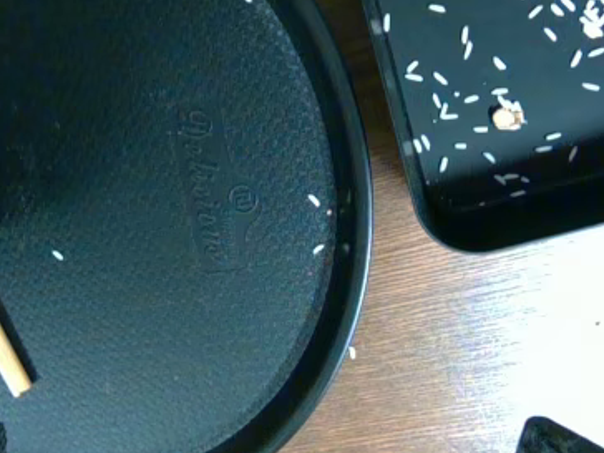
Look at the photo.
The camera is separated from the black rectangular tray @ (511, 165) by 249 millimeters.
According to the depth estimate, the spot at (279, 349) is 279 millimeters from the camera.
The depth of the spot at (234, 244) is 268 millimeters.
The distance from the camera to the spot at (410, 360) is 280 millimeters.
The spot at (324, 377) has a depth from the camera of 263 millimeters.
